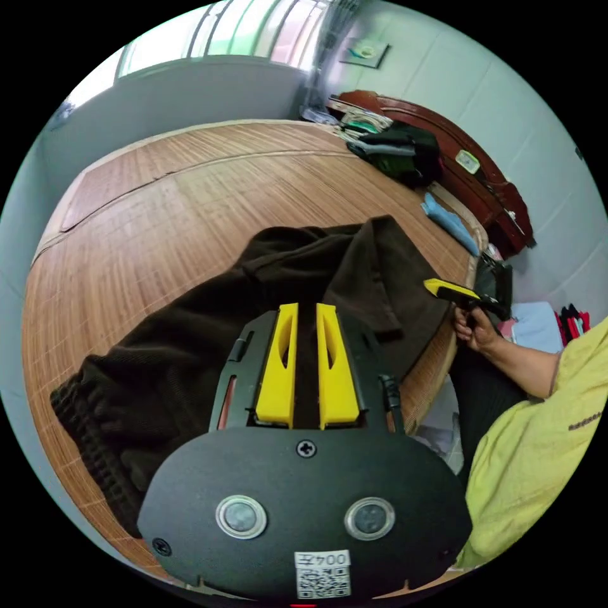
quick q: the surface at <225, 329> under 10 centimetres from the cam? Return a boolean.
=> false
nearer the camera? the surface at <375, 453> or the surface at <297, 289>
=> the surface at <375, 453>
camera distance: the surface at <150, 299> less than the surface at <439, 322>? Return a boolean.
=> true
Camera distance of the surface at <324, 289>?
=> about 26.1 centimetres
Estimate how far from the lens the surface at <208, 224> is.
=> about 29.2 centimetres
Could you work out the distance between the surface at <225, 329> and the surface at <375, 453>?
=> about 19.8 centimetres
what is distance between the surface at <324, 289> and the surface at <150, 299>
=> about 26.6 centimetres
